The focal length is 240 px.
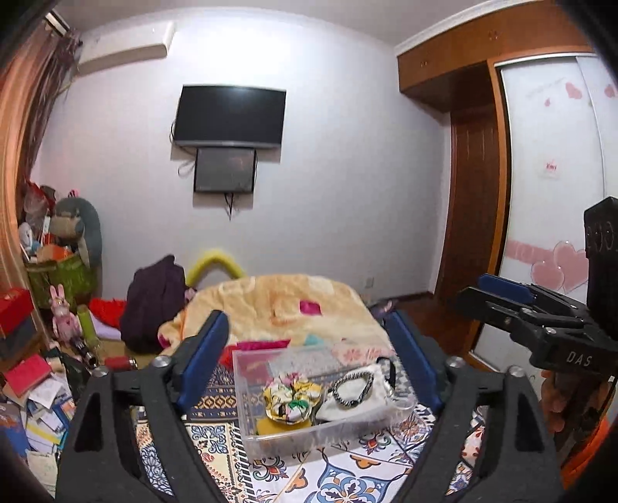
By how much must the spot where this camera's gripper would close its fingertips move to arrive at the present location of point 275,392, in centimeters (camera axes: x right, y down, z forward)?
(-4.3, 14.2, 12.5)

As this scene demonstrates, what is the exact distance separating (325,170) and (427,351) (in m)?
1.732

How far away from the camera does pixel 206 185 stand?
1.370 meters

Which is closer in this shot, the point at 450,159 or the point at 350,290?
the point at 350,290

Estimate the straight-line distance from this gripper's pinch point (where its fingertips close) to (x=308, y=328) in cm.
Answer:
63.1

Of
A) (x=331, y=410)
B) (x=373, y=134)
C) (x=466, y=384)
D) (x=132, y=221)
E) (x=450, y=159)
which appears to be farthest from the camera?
(x=450, y=159)

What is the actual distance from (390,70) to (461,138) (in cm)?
97.8

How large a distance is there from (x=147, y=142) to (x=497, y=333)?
257.4 centimetres

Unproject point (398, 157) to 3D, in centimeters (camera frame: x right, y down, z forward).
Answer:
(78.8, -81.9, 188.9)

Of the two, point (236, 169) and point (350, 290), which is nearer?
point (350, 290)

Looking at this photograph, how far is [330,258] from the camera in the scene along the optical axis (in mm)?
1880

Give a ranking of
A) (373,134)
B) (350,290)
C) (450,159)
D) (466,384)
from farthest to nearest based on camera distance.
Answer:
(450,159), (373,134), (350,290), (466,384)

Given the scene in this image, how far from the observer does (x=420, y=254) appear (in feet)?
7.338

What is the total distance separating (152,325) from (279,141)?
1313 mm

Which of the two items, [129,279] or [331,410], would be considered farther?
[129,279]

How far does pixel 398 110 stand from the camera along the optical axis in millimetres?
1786

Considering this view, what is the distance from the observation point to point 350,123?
167.0 centimetres

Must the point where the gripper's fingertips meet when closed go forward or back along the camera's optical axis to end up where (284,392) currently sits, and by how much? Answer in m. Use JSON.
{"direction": "forward", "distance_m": 0.129}

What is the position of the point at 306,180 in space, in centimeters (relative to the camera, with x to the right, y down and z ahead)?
(-2.7, -50.3, 166.6)

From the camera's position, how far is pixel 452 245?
2.090 m

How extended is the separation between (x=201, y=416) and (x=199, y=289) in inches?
56.31

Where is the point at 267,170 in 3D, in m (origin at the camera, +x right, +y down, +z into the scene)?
(-0.291, -0.551, 1.553)

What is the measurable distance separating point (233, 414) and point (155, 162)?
5.196 feet

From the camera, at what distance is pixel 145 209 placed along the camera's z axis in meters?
1.315

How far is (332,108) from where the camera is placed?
5.224 ft

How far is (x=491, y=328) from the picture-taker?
1.103 metres

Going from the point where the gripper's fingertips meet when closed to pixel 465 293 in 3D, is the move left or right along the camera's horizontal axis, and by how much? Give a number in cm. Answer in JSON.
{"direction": "right", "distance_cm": 10.1}
